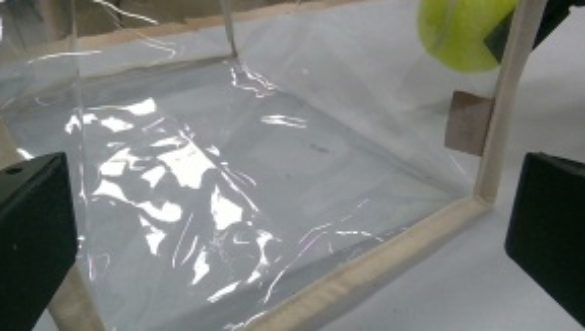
How far is the spot at pixel (256,317) located from the spot at pixel (133,287)? In millimeters, please. Just the number.
=> 53
What distance separates the spot at pixel (502,51) from the camera? In millimeters, please. Just the number.
=> 202
Which is the far one, the spot at pixel (133,287) or the spot at pixel (336,169)?
=> spot at pixel (336,169)
distance from camera to the spot at pixel (92,240)? In millimeters, please. Just the number.
=> 194
Looking at this photo, what's the depth of the spot at pixel (488,197)? In millimeters, please. Just the number.
=> 236
